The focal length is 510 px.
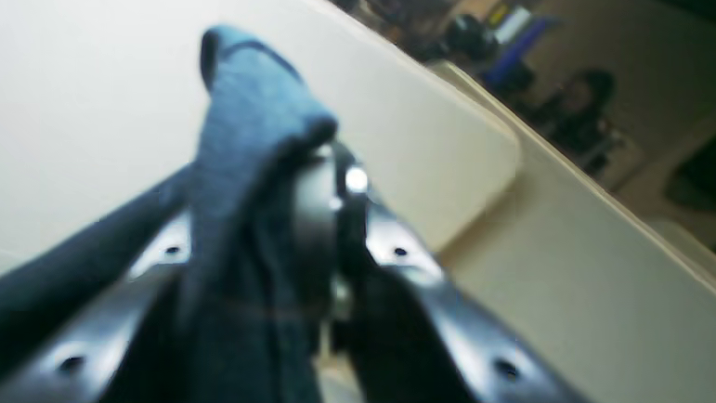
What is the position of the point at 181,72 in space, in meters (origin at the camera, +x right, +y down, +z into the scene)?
(-0.149, -0.109, 0.410)

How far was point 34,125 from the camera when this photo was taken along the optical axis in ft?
1.290

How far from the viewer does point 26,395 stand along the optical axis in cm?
5.4

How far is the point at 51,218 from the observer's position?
0.457 m

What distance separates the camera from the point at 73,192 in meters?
0.447

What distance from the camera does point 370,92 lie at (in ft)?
1.589

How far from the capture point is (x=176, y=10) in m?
0.379

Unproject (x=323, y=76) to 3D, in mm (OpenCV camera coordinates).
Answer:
(-33, -113, 458)

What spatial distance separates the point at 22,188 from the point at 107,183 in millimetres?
74

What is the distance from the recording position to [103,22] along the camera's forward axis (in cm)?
36.4

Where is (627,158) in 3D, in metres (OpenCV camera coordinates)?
(2.046, -0.332, 4.211)

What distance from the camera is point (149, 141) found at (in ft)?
1.443

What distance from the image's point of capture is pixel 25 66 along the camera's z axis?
0.362 metres
